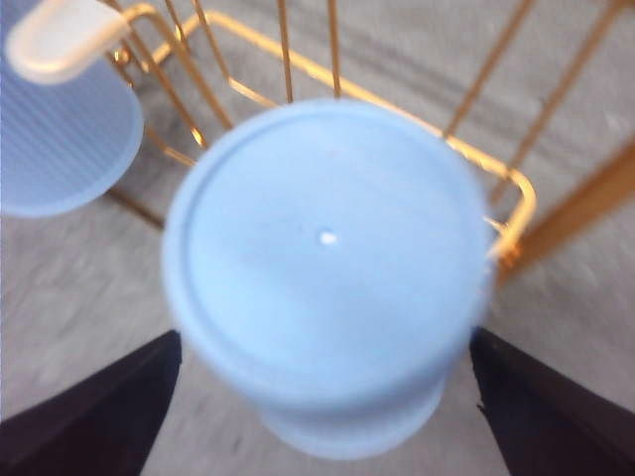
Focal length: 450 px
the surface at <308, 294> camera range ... 8cm
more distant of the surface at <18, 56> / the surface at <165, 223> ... The surface at <165, 223>
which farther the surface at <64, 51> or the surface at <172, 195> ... The surface at <172, 195>
